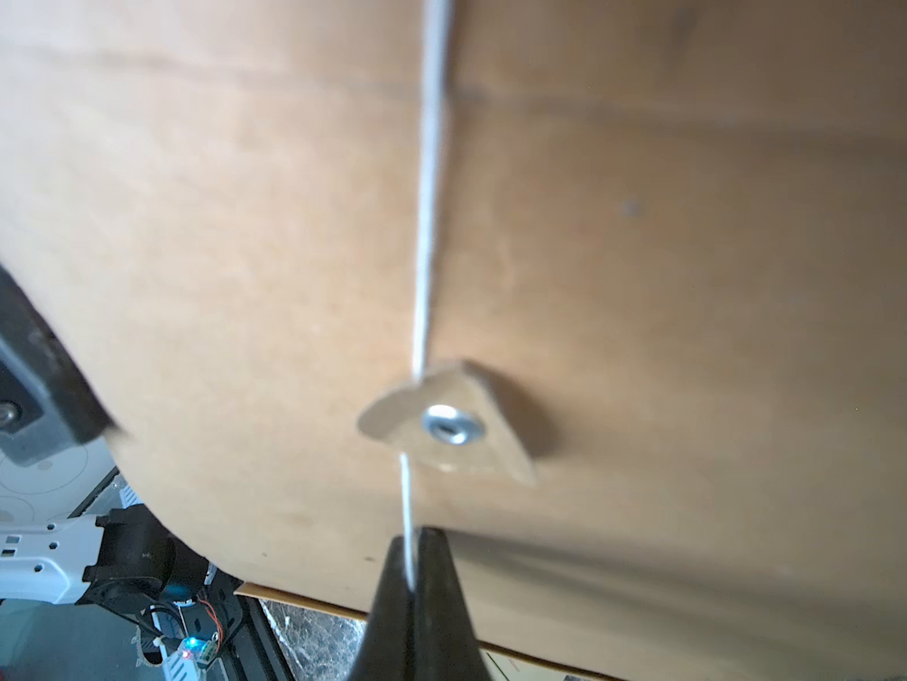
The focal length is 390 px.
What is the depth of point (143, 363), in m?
0.07
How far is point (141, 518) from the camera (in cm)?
42.6
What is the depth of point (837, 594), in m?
0.07
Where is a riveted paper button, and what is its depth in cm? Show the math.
Pixel: (450, 423)
Opposite edges: (394, 388), (529, 454)
Size in pixels = sqrt((529 - 394)^2 + (454 - 388)^2) = 150 px
True size ≈ 2.3 cm
Distance from the camera = focal length * true size / size in pixels = 390 * 2.3 / 150 = 6.0 cm
